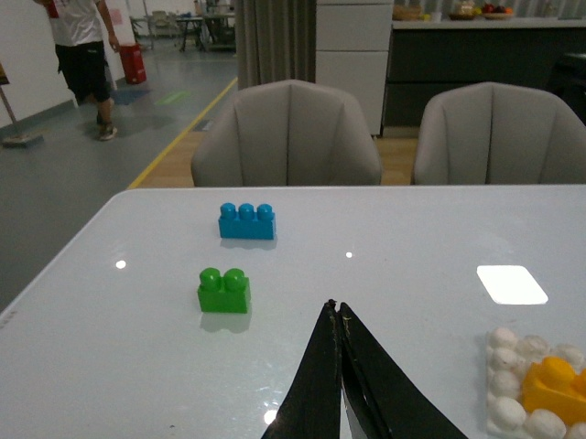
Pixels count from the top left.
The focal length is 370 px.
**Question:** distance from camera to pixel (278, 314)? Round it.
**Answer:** Roughly 49 cm.

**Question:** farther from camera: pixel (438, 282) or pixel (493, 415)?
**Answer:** Pixel (438, 282).

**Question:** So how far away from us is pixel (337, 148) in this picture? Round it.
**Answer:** Roughly 95 cm.

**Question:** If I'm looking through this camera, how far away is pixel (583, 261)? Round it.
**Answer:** Roughly 58 cm.

